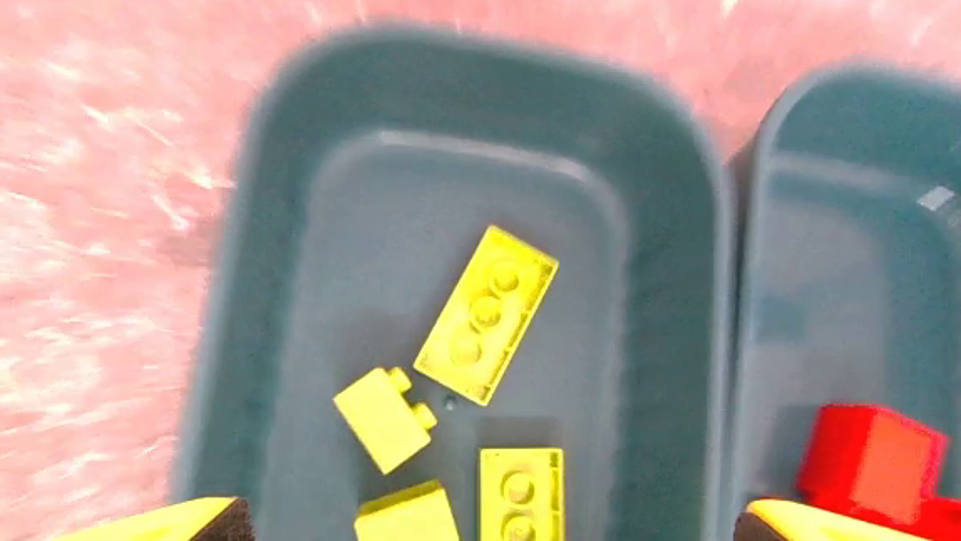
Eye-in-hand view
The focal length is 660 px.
[request] Is the list [the red lego located at [873, 461], the lime green lego located at [471, 344]] already sorted by image x from smallest to largest, with x growing rightward?
[reply] no
[request] With image x growing to the right, if the target is the red lego located at [873, 461] and the gripper is at the lime green lego located at [471, 344], is the error (target x minus gripper x) positive or negative?
[reply] positive
[request] If the robot collected items in top-down order as shown in the photo, which of the red lego located at [873, 461] or the lime green lego located at [471, 344] would be collected earlier?
[reply] the lime green lego
[request] Measuring distance in pixels from the image's bottom edge, which of the lime green lego located at [471, 344] or the red lego located at [873, 461] is closer?
[reply] the red lego
